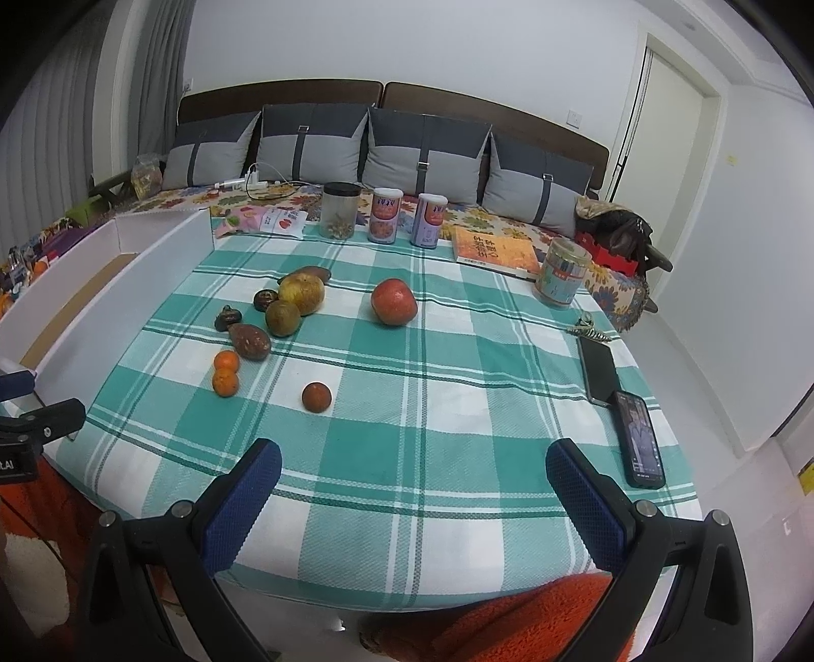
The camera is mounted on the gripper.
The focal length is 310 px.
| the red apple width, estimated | 2.3 inches. |
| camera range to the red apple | 16.5 inches. |
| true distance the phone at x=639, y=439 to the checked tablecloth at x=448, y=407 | 11.3 inches. |
